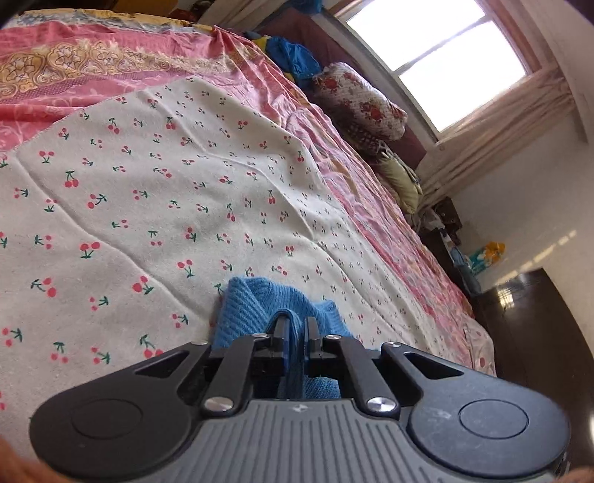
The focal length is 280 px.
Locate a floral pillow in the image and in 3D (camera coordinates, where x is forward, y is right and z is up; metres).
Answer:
[356,100], at (1.392, 0.334, 0.904)

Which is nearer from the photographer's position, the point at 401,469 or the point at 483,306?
the point at 401,469

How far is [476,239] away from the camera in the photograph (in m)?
1.997

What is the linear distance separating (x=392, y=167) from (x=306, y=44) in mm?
1103

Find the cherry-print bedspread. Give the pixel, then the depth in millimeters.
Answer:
[149,208], 203 millimeters

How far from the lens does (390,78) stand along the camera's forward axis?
1.827 meters

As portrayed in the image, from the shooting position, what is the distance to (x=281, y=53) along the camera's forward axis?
1.392 metres

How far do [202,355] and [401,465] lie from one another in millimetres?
68

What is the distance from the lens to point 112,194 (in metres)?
0.184

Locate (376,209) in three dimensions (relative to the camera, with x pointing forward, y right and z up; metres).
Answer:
(0.816, 0.236, 0.147)

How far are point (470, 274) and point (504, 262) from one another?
1.574ft

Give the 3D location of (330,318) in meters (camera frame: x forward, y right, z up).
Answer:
(0.292, 0.034, -0.065)

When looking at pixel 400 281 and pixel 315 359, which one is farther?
pixel 400 281

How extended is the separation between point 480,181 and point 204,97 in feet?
8.237

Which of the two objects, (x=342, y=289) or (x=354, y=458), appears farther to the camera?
(x=342, y=289)

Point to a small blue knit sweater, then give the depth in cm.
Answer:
(245, 316), 19.1 cm

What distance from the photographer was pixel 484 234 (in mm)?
1963

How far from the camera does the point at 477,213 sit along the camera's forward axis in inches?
82.67

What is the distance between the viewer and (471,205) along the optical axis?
7.002 feet

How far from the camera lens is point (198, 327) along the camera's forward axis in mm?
188
